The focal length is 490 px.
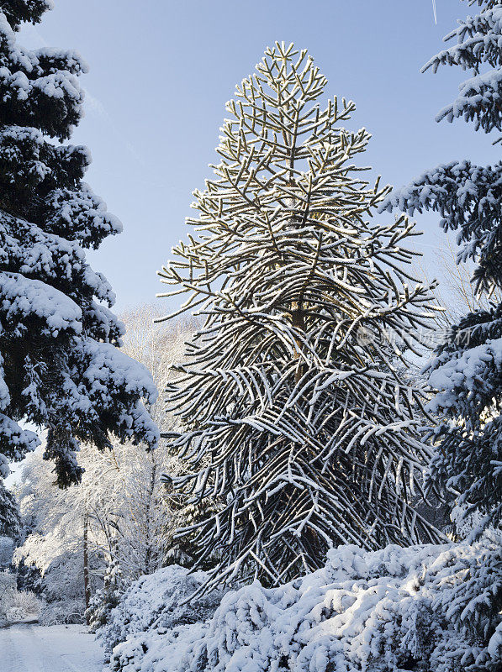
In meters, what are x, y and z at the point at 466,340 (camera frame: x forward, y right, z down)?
(3.21, 1.41, 0.03)

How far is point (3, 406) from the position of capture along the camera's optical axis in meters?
5.36

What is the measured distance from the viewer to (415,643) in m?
2.50

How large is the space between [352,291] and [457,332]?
1.87 metres

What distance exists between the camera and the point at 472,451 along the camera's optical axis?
2.73 m

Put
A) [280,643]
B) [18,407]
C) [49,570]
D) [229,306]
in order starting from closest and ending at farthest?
1. [280,643]
2. [229,306]
3. [18,407]
4. [49,570]

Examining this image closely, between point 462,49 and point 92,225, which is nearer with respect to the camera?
point 462,49

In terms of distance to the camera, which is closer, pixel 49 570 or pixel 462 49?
pixel 462 49

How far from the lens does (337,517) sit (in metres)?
4.66

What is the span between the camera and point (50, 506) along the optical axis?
2169 centimetres

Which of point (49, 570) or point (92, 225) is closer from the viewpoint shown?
point (92, 225)

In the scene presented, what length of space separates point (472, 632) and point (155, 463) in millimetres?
10328

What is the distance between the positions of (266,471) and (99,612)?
33.9 feet

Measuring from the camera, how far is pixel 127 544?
38.5 feet

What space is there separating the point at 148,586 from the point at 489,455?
237 inches

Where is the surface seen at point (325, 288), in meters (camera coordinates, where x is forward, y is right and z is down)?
(5.62, 0.86, -0.54)

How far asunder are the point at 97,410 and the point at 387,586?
439 centimetres

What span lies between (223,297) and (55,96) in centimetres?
430

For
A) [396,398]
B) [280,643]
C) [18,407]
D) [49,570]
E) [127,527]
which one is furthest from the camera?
[49,570]

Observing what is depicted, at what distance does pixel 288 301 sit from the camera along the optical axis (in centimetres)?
567

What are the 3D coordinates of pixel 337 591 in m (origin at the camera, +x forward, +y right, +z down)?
(3.01, 0.53, 1.57)

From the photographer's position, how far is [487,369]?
2541 millimetres

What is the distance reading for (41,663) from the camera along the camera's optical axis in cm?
1125
